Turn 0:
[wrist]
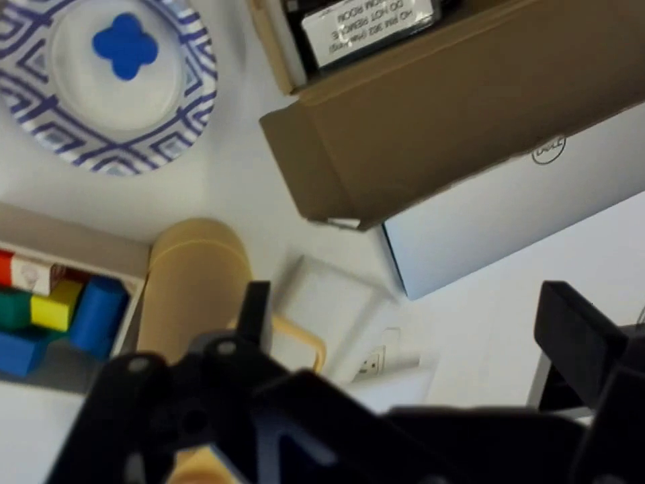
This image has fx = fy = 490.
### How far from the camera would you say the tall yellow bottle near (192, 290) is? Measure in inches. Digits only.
14.1

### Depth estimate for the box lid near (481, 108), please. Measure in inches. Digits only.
14.3

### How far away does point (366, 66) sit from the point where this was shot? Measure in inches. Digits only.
14.6

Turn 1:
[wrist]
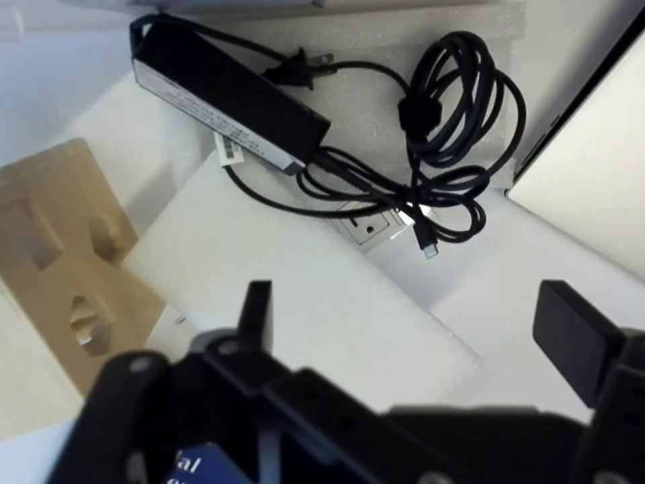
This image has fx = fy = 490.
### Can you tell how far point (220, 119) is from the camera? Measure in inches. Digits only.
10.7

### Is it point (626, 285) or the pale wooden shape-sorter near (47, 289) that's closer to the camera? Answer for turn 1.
pale wooden shape-sorter near (47, 289)

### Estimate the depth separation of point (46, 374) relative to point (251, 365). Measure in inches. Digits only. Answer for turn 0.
12.3

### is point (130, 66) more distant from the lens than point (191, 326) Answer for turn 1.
no

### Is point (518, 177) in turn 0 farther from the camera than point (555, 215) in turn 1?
yes

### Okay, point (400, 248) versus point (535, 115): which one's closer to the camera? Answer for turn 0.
point (535, 115)

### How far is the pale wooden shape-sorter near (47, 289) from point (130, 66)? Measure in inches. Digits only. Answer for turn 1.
6.1

